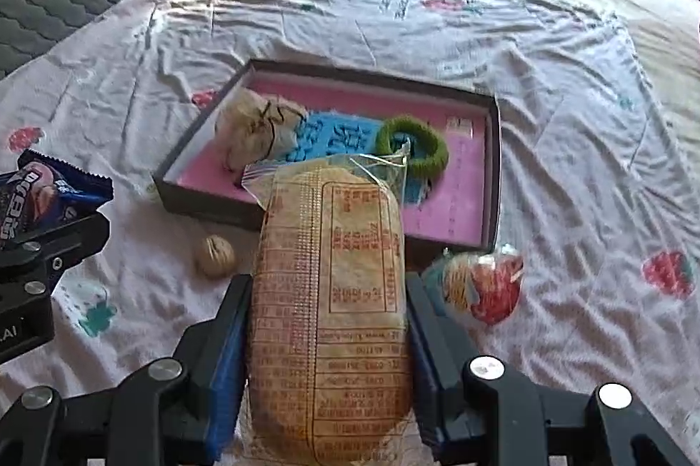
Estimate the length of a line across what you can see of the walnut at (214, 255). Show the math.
Actual span ≈ 3.5 cm
Edge pixels: (210, 236), (220, 278)
Apparent span = √((220 − 210)² + (278 − 236)²) = 43 px
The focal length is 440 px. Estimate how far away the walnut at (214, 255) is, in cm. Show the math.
Distance = focal length × actual span ÷ apparent span = 440 × 3.5 ÷ 43 = 35.8 cm
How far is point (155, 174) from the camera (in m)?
0.386
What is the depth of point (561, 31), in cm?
68.3
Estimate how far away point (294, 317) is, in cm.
9.6
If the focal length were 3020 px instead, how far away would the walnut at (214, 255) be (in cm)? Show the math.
Distance = focal length × actual span ÷ apparent span = 3020 × 3.5 ÷ 43 = 245.8 cm
